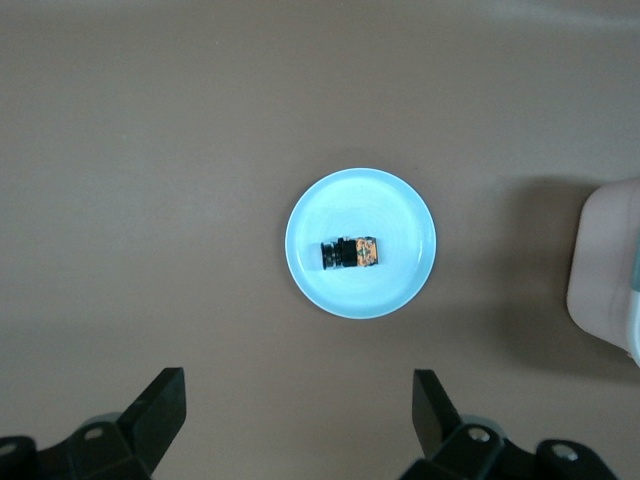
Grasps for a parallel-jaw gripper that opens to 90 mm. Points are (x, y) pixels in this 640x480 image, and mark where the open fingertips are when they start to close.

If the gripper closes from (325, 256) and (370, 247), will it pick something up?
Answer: No

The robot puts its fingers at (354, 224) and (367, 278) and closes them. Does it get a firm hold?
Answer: Yes

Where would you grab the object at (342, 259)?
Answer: [[343, 228], [351, 274]]

